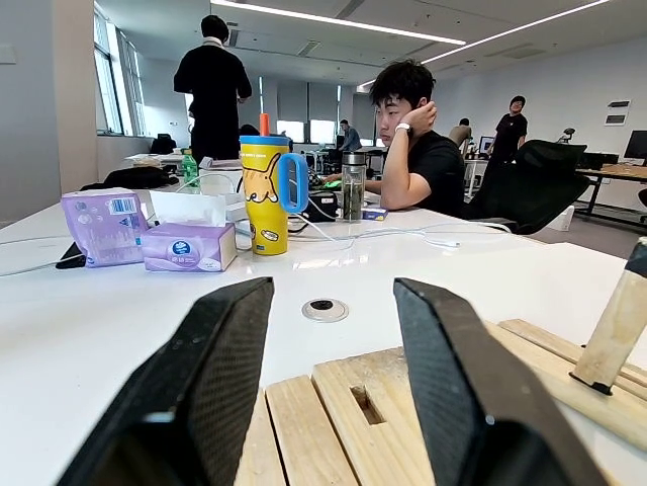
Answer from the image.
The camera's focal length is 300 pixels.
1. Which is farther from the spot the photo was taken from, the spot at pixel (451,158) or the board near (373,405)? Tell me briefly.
The spot at pixel (451,158) lies farther out.
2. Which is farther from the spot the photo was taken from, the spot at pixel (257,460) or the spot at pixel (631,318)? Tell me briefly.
The spot at pixel (631,318) lies farther out.
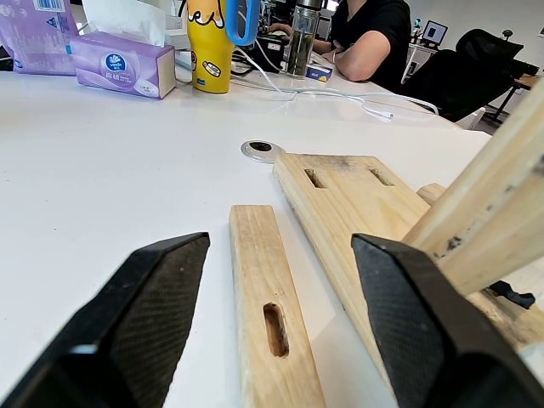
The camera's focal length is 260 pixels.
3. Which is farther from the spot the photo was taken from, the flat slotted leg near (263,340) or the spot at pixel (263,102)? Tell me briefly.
The spot at pixel (263,102) lies farther out.
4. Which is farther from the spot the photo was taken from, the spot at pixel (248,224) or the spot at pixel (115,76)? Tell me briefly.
The spot at pixel (115,76) lies farther out.
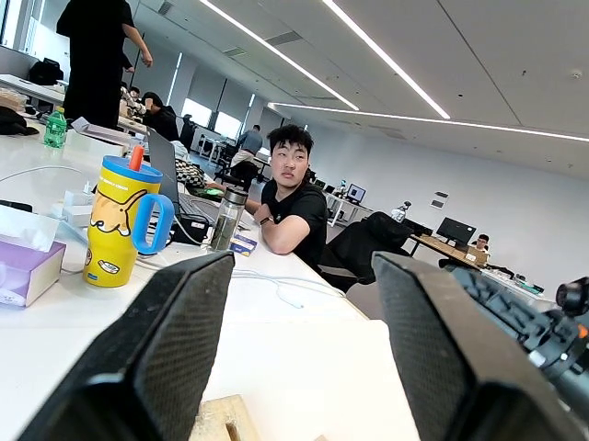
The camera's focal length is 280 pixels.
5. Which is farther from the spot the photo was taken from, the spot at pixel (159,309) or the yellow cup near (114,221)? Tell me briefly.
The yellow cup near (114,221) lies farther out.
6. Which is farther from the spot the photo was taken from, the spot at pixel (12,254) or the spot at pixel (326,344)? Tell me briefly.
The spot at pixel (326,344) lies farther out.
